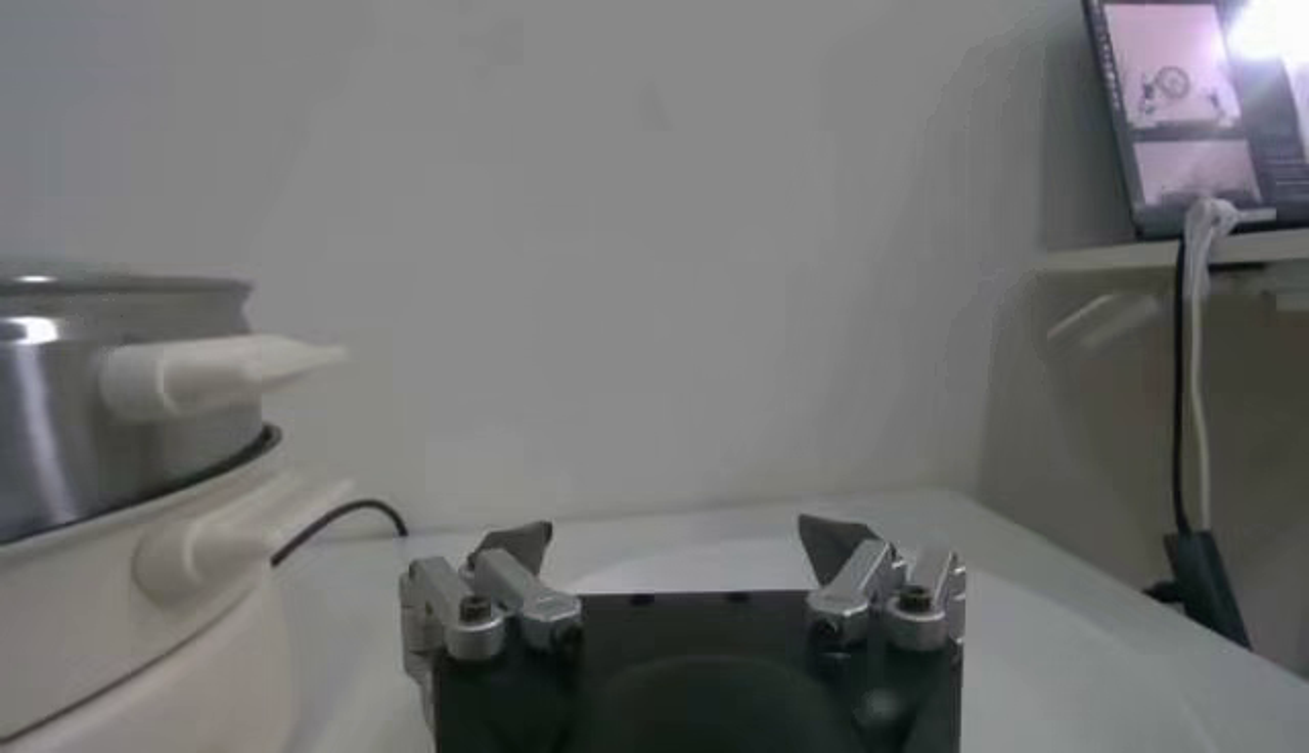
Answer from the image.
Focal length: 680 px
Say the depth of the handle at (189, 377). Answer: approx. 23 cm
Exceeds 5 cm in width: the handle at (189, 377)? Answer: no
